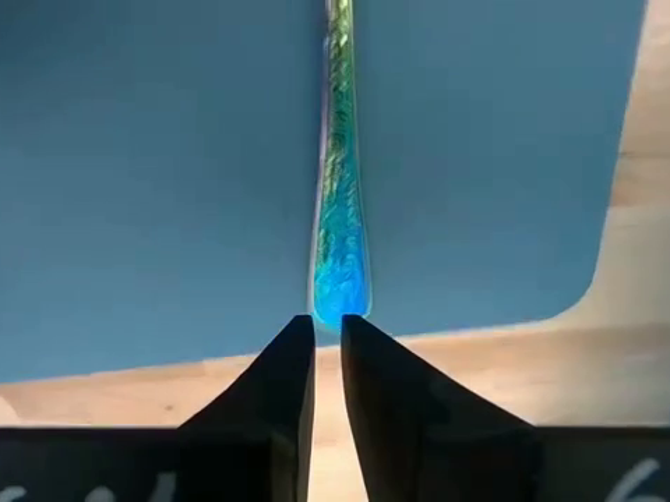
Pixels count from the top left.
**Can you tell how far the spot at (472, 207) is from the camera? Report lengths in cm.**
11.8

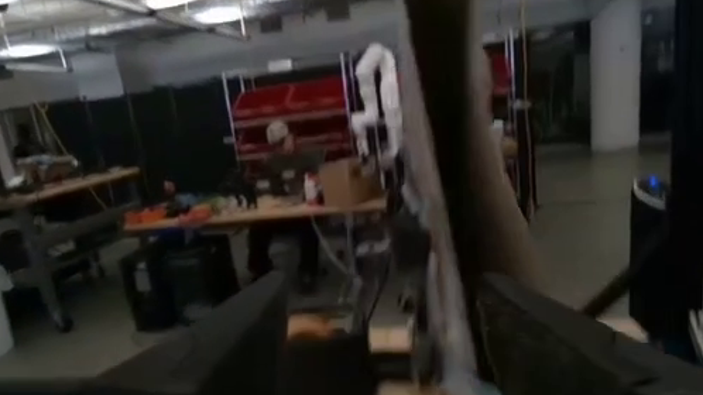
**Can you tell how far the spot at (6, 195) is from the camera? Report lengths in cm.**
314.9

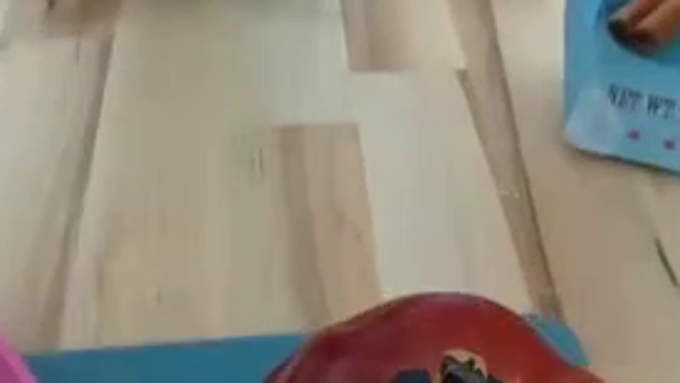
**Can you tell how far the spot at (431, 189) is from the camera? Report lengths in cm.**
27.1

